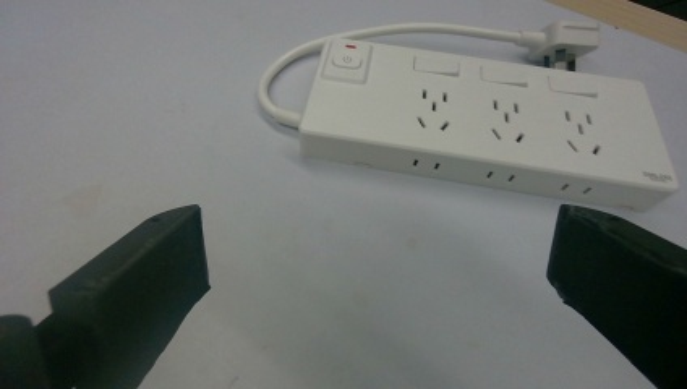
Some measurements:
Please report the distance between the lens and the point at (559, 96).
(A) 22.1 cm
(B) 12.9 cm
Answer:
A
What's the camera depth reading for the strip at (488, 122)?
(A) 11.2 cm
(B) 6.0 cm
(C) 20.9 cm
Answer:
C
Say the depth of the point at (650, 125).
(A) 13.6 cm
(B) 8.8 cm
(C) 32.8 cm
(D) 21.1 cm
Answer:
D
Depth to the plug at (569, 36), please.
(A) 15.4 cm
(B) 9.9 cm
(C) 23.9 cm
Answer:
C
